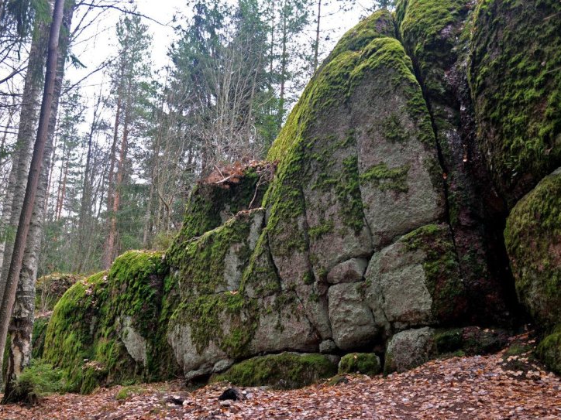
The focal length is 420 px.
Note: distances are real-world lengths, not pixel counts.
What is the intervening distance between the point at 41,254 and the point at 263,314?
49.4ft

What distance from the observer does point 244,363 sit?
26.2 feet

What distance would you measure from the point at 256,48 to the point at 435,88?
1565 centimetres

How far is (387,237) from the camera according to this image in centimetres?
710

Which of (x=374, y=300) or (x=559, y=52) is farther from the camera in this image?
(x=374, y=300)

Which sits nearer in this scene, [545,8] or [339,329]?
[545,8]

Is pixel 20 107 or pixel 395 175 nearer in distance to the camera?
pixel 395 175

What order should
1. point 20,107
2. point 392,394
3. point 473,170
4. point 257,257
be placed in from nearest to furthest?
point 392,394
point 473,170
point 257,257
point 20,107

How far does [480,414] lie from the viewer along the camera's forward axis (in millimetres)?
4301

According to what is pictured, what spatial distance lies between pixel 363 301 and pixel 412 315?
2.77 ft

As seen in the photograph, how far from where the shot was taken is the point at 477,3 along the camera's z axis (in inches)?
288

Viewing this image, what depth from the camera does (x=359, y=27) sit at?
9.81 m

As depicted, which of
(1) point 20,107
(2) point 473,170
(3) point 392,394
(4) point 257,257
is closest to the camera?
(3) point 392,394

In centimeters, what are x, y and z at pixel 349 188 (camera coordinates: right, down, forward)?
(129, -40, 778)

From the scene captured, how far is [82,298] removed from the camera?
12.2 metres

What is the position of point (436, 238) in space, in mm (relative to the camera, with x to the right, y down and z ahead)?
(2496, 459, 6672)

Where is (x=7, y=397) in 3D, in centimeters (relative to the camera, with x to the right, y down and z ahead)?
(-525, 360, 801)

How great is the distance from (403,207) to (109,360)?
312 inches

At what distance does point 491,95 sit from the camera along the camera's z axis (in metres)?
6.45

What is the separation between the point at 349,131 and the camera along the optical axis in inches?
322

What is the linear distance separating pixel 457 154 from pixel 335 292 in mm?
3154

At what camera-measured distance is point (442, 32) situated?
7.94 m

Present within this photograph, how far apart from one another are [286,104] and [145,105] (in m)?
7.83
